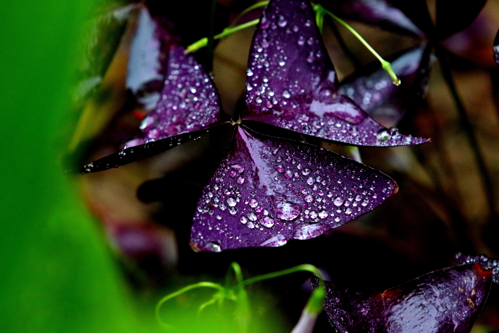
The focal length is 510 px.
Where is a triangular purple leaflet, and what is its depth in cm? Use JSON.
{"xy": [282, 193], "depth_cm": 9.8}
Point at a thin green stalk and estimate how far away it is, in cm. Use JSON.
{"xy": [363, 42], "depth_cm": 11.5}
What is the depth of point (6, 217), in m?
0.050
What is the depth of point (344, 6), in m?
0.141
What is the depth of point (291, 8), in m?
0.109
